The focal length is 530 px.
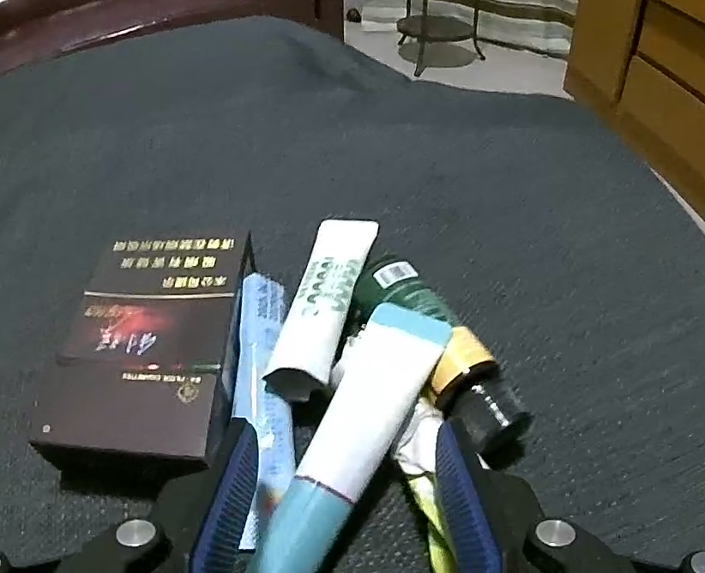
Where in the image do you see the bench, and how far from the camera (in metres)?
(435, 178), 0.240 metres

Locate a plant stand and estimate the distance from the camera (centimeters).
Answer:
(446, 29), 173.0 centimeters

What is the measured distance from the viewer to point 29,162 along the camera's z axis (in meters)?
0.27

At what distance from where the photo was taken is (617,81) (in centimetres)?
135.4

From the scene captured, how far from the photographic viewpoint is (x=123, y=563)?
6.4 centimetres

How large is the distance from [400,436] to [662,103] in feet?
4.72

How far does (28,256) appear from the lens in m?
0.21

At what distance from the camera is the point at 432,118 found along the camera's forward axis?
0.929 feet

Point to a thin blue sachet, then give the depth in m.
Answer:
(255, 367), 0.151 m

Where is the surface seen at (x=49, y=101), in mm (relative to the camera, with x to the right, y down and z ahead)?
(-242, -150, 356)

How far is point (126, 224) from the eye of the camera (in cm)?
22.0

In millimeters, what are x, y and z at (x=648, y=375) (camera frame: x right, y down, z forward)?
(102, 30, 160)

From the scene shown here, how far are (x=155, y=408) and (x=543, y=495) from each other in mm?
109

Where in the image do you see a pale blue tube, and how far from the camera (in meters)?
[349, 444], 0.127 meters

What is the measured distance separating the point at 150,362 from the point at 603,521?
0.449 feet

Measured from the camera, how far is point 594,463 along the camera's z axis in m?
0.14

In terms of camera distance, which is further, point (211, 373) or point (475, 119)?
point (475, 119)

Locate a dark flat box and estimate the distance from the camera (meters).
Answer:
[152, 358], 0.144 meters

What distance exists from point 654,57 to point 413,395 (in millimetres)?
1462

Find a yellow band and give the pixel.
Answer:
(463, 361)

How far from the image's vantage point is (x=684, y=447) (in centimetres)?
13.9

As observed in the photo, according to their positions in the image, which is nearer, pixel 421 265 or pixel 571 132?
pixel 421 265

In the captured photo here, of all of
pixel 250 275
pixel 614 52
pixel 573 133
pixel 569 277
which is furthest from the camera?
pixel 614 52
